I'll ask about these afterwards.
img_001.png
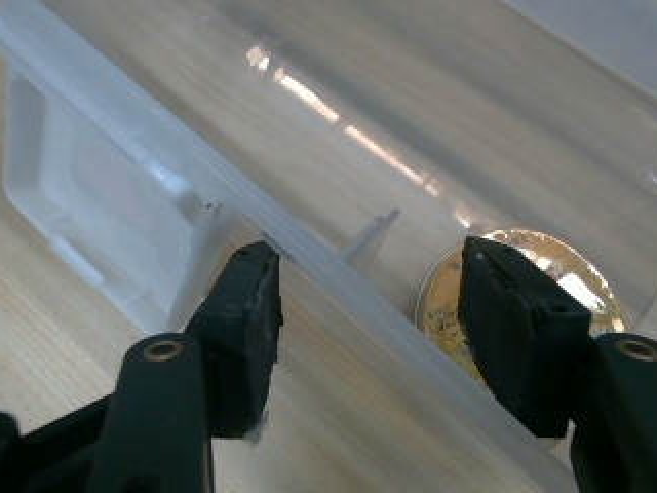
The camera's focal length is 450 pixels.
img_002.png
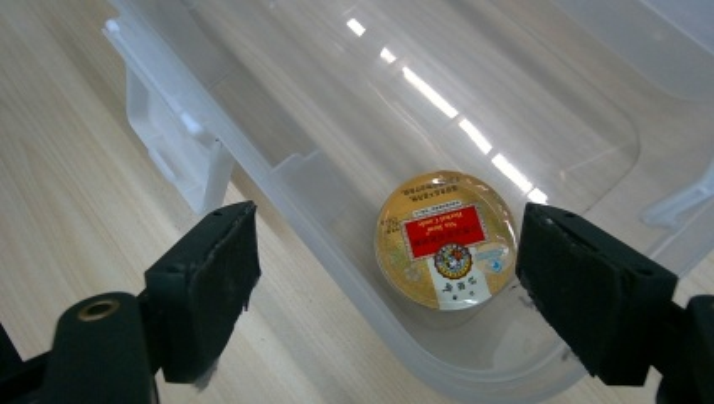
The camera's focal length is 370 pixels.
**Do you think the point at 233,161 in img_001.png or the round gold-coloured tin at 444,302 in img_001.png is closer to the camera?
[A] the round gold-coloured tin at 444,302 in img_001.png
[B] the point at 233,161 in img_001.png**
A

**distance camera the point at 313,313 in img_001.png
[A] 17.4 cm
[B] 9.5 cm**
A

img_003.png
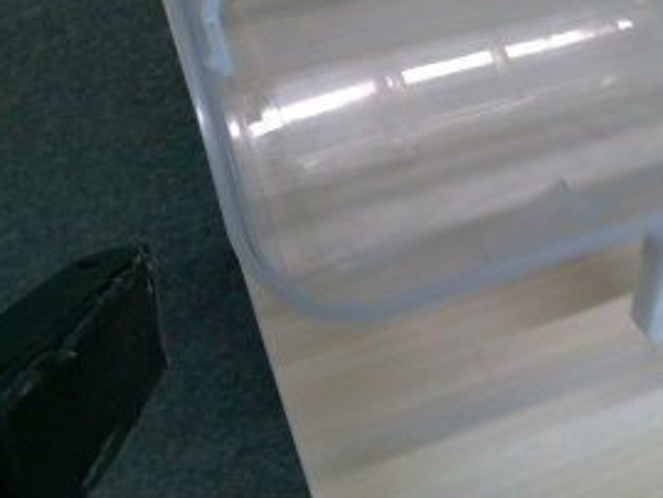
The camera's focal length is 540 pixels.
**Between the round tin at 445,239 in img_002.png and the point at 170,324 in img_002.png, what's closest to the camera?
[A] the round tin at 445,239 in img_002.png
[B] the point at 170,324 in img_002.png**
B

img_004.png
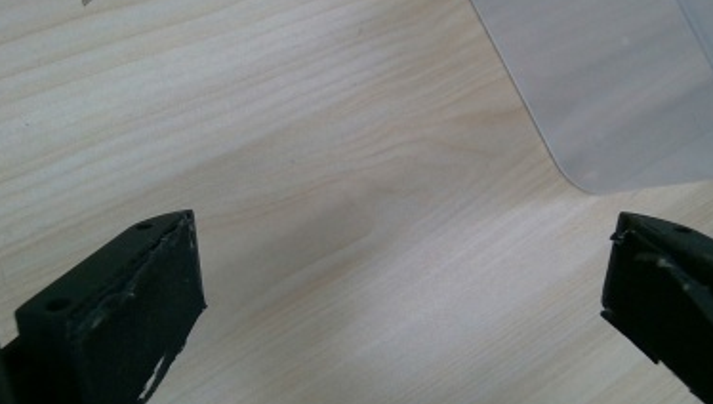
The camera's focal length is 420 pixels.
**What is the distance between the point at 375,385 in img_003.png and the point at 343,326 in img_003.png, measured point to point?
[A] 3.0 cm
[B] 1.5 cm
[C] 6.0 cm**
A

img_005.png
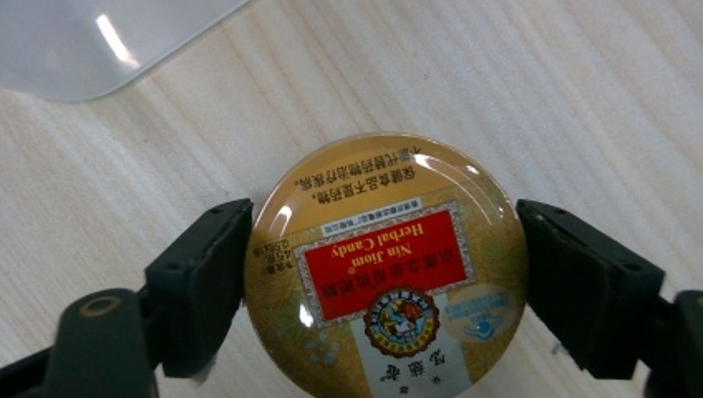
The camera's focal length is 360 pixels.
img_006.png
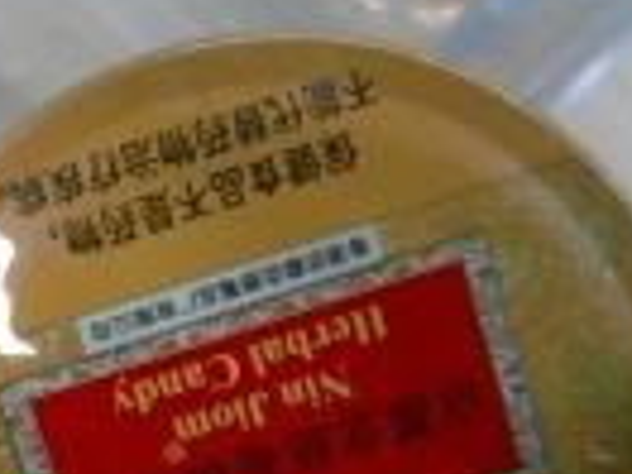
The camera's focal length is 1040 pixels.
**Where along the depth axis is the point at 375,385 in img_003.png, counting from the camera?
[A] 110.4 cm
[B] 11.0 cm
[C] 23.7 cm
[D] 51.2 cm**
C

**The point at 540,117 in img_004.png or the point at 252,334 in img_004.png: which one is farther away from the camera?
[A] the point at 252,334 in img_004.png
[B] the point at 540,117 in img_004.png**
B

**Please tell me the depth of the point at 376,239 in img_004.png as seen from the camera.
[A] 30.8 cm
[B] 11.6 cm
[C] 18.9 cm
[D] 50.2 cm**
C

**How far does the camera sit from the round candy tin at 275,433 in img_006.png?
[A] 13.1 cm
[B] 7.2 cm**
B

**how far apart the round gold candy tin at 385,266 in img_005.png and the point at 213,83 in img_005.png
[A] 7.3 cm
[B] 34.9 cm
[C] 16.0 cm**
A

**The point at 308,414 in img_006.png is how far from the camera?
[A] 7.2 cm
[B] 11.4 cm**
A

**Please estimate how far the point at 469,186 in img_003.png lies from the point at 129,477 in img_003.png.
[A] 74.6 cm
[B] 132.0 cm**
A

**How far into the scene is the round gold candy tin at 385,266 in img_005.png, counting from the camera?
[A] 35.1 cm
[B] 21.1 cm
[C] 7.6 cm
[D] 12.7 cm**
C

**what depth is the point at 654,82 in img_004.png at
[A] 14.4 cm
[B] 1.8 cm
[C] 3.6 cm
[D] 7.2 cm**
A

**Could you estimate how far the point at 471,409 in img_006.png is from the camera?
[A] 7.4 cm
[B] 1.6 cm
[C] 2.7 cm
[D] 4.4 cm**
A

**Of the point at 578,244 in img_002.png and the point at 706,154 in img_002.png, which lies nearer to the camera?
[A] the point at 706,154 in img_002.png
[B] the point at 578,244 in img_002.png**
B

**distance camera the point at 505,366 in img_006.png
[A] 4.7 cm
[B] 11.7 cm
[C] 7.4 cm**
C

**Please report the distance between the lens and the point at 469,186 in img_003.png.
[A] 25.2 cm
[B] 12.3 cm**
A

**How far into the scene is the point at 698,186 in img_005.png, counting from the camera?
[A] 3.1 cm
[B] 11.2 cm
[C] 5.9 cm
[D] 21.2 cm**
B

